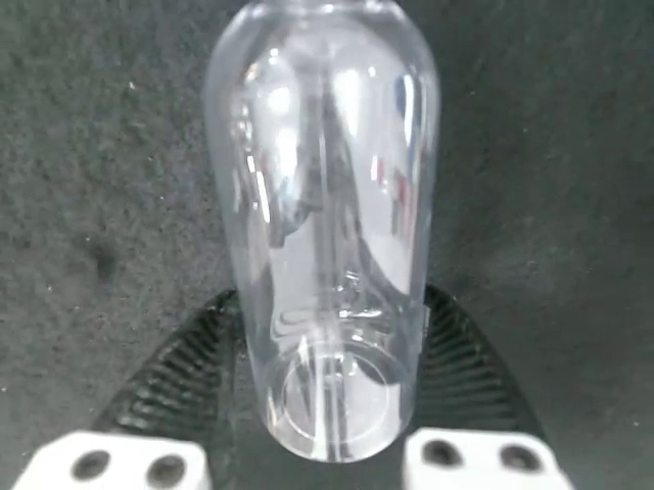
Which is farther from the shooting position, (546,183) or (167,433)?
(546,183)

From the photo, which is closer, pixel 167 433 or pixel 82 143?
pixel 167 433

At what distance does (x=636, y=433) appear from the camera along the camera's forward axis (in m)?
0.169

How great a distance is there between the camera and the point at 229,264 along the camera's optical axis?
14.2 cm

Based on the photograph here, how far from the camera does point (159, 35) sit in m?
0.117

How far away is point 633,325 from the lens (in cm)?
15.0

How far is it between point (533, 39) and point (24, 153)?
0.139m

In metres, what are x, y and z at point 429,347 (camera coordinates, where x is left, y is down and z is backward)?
(-0.025, 0.025, -0.109)

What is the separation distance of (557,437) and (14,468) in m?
0.214

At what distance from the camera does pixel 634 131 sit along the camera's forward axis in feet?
0.407

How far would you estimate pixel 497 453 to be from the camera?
0.254 feet

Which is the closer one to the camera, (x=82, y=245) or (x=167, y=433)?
(x=167, y=433)

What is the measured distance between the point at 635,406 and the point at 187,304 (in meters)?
0.160

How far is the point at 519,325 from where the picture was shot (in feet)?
0.502

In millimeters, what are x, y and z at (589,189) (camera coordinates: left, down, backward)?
(-76, -14, -132)

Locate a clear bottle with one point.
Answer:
(324, 185)

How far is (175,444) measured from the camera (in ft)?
0.263

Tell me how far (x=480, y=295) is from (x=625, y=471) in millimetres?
101
